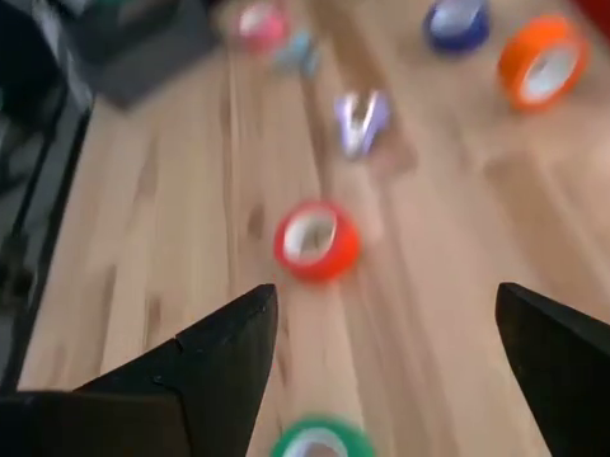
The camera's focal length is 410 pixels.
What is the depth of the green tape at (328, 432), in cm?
25.1
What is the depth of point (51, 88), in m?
0.688
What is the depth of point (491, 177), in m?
0.316
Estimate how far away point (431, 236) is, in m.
0.309
